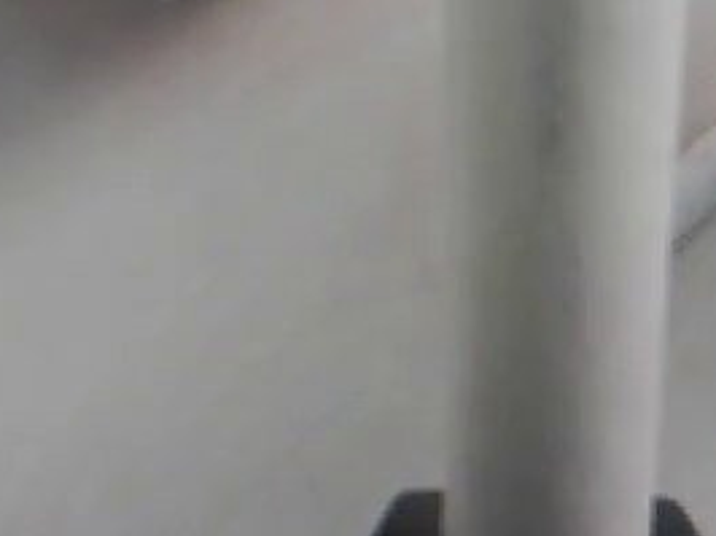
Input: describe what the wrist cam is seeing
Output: A blurry close-up of a pale grey post-like object running top to bottom, right of center, against a plain light grey background. Two dark tips, probably the gripper's fingers, show at the bottom on either side of it. There's a darker blurred area at the top left and part of another pale object at the right edge.
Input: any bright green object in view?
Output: No, nothing green.
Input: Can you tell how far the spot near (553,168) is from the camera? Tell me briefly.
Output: The spot near (553,168) sits 7.4 cm from the camera.
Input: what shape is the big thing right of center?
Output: It's a long, straight upright bar that looks like a cylinder or post.
